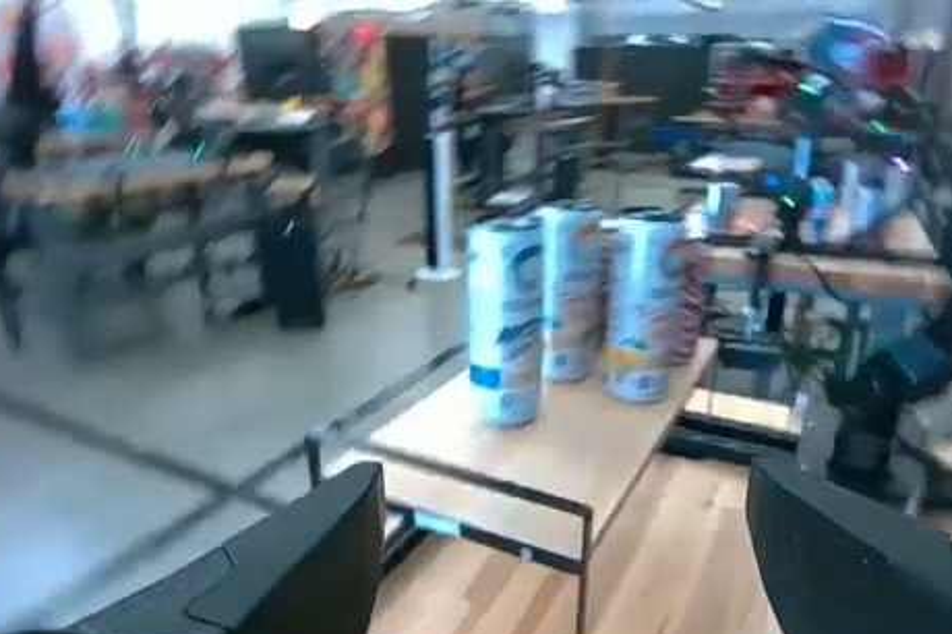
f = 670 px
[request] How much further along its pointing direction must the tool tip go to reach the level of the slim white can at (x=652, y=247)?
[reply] The slim white can at (x=652, y=247) is 44 centimeters ahead.
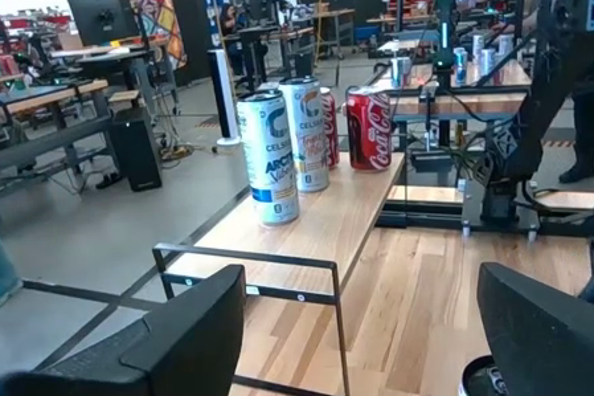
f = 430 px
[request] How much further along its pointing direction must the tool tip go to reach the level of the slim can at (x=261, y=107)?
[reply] The slim can at (x=261, y=107) is 39 centimeters ahead.
